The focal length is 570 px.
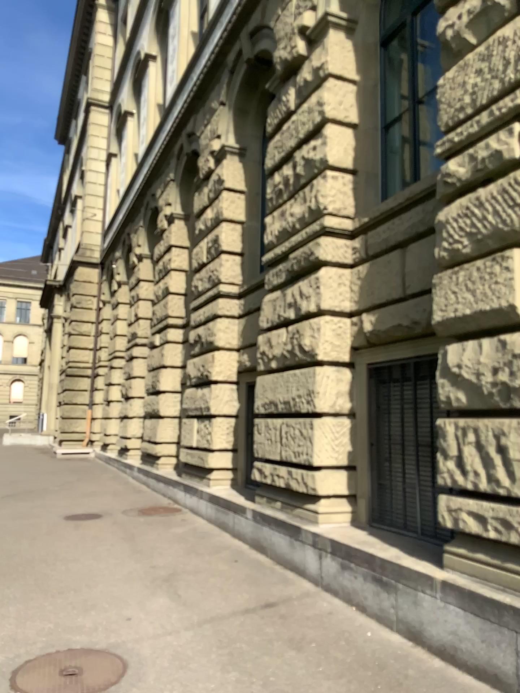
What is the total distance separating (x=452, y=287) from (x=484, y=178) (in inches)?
29.6

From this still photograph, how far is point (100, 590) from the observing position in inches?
179

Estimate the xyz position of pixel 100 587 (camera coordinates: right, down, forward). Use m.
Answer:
(-1.28, 2.01, 4.61)

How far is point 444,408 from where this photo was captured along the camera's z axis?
12.8ft

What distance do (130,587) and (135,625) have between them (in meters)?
0.67

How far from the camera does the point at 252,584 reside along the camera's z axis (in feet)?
15.5

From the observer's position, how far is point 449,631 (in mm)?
3465

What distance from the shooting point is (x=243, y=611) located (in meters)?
4.21

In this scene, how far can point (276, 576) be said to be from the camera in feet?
16.1

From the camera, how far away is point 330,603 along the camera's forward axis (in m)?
4.45

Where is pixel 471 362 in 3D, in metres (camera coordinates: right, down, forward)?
(1.36, 0.15, 3.65)

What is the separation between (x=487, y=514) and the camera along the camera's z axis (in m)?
3.48

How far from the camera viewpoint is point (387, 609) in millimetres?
4027

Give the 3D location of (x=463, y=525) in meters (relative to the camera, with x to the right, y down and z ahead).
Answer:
(1.30, 1.19, 3.64)
